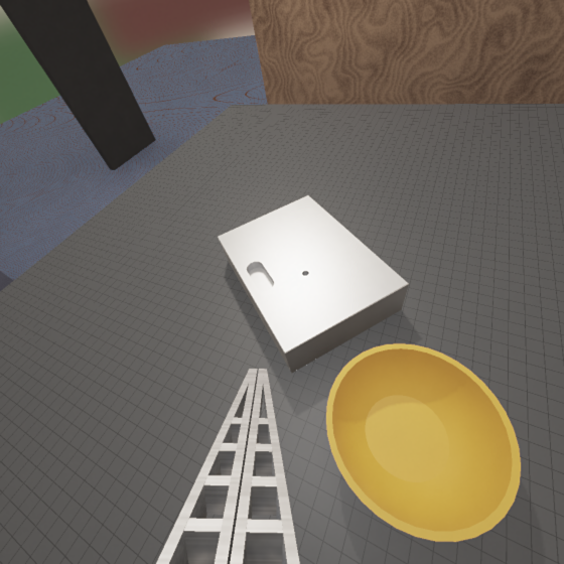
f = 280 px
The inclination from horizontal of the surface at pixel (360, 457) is 47 deg.
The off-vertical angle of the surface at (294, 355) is 0 deg.
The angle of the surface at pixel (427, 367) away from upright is 26 deg.
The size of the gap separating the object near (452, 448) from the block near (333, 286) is 22 millimeters.
